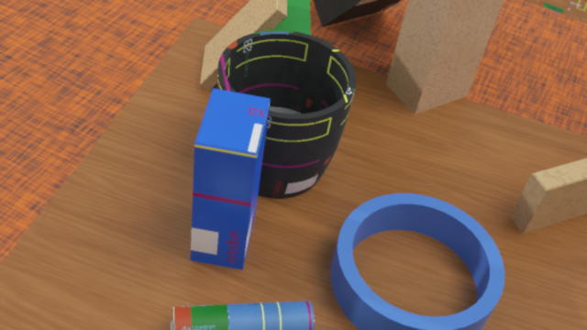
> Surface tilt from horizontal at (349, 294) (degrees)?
90
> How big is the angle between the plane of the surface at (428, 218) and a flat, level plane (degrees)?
90
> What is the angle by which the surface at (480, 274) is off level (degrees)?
90
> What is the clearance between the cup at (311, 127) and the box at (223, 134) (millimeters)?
7
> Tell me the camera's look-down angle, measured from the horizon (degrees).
45
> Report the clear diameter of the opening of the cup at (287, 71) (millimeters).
71
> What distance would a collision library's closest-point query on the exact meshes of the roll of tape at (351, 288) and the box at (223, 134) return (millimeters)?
48
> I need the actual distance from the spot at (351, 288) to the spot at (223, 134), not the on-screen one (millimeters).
106
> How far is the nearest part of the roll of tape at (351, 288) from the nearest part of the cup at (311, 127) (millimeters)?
34
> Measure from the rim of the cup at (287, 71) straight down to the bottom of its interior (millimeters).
70
